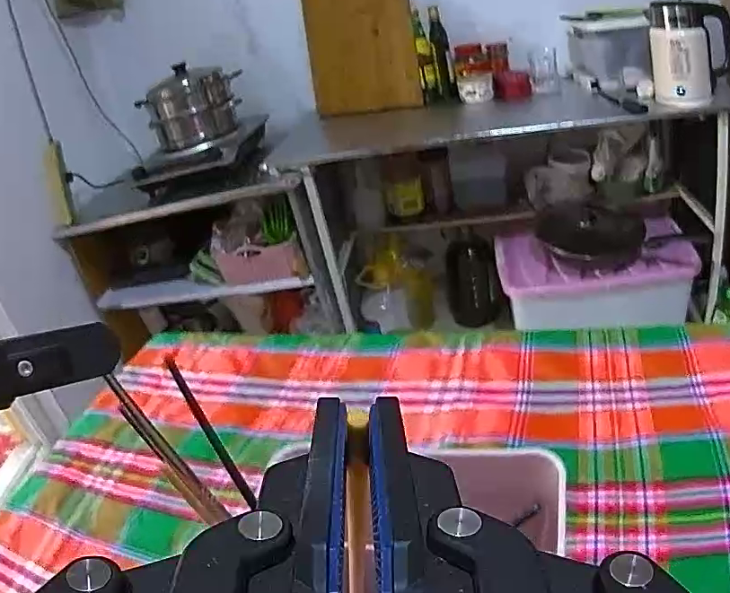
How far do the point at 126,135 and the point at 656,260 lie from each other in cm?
166.2

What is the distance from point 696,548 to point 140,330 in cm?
168.0

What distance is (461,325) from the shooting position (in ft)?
5.90

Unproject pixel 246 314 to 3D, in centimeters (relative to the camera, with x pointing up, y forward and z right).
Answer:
(-5.8, 172.0, -37.3)

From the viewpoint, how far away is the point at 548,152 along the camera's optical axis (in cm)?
154.4

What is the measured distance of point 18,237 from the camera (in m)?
1.24

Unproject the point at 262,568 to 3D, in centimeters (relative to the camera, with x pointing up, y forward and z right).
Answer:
(-4.0, 7.3, -1.5)

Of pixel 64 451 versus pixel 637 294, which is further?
pixel 637 294

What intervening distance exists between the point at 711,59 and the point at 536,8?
566mm

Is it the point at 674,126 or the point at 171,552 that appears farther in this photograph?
the point at 674,126

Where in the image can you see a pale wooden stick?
(355, 527)

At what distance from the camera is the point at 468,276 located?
1698 mm

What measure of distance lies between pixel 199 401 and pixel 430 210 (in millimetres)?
1157

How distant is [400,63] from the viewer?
1.45 meters

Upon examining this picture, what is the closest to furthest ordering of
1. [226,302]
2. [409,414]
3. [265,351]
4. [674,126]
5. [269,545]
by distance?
[269,545] → [409,414] → [265,351] → [674,126] → [226,302]

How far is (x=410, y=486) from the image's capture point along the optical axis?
0.09 metres

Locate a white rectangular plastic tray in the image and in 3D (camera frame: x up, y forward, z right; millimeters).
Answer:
[559, 483], at (-85, 232, 89)

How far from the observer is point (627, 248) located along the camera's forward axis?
126.4cm

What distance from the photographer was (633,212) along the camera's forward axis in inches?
53.43
